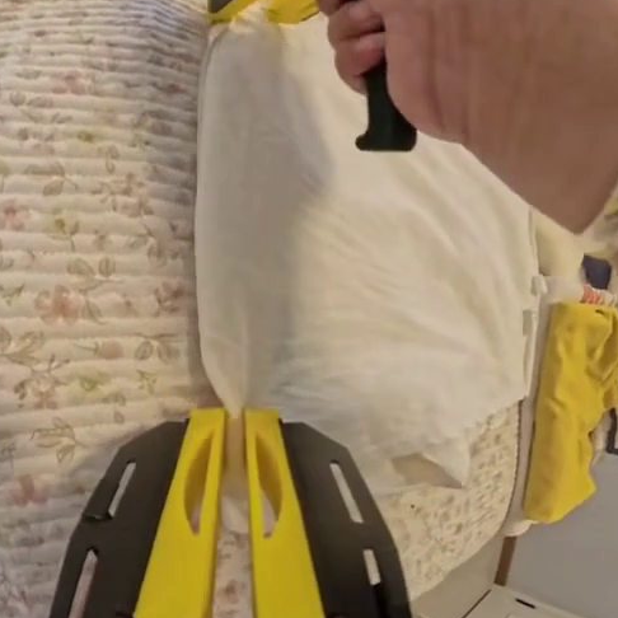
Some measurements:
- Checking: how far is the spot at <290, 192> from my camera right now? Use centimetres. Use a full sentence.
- From the lens, the spot at <290, 192> is about 21.1 cm away.
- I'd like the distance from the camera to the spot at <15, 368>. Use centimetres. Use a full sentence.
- The z-distance from the camera to the spot at <15, 368> is 11.4 cm.
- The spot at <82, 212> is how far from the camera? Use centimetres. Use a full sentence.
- The range from the camera to the spot at <82, 212> is 14.4 cm.
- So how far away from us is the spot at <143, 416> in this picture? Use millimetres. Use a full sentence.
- The spot at <143, 416> appears at a camera distance of 147 mm.
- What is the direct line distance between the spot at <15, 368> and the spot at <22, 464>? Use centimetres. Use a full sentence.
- The segment joining the spot at <15, 368> and the spot at <22, 464> has a length of 4.2 cm.
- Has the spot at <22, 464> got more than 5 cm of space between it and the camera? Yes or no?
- Yes
